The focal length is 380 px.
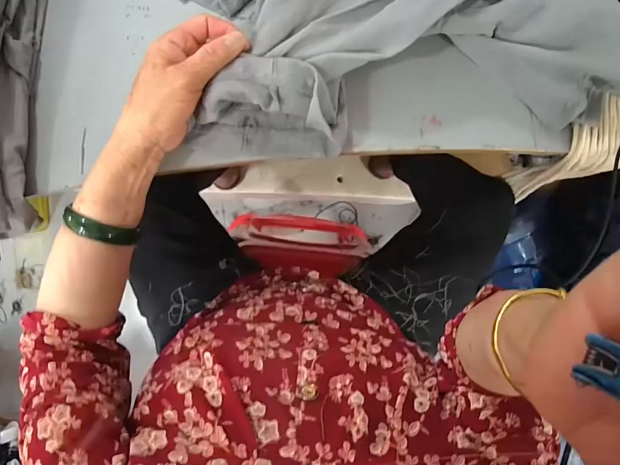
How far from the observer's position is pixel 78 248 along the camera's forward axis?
0.243 m

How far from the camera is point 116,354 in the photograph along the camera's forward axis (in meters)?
0.285

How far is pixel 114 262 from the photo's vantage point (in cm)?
27.0

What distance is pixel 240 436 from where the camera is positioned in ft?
0.693

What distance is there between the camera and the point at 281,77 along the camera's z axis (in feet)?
0.835

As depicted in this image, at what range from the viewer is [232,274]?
0.468 metres

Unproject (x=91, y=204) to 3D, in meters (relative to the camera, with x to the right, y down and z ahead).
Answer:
(-0.164, -0.024, 0.247)

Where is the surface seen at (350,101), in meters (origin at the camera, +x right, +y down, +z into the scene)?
(0.036, -0.112, 0.309)

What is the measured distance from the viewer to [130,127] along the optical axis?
0.770 feet

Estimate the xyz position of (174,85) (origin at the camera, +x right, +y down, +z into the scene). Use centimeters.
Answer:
(-9.0, -10.1, 22.9)

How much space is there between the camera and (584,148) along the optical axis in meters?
0.308

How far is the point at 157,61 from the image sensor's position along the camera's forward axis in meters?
0.228
